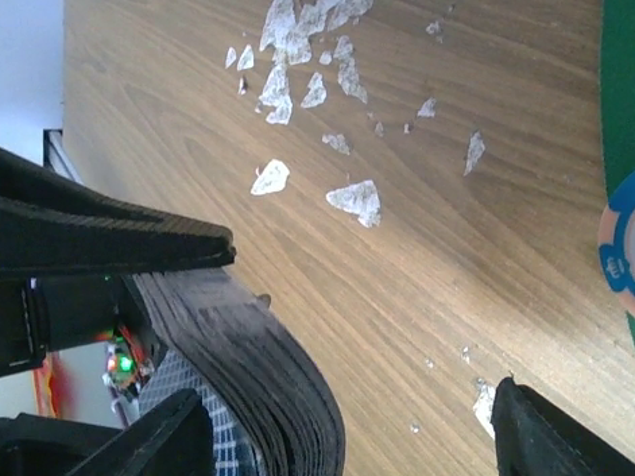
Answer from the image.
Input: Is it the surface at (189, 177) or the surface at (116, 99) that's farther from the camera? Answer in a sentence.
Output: My answer is the surface at (116, 99).
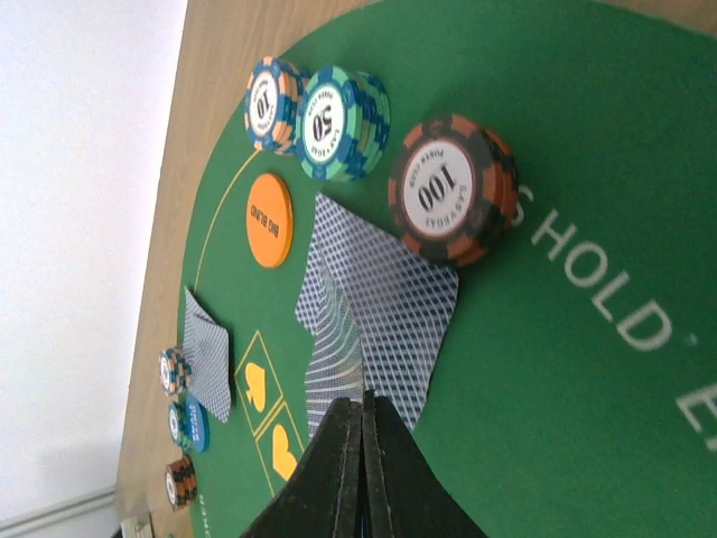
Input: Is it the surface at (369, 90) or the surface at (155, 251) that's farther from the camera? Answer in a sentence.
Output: My answer is the surface at (155, 251).
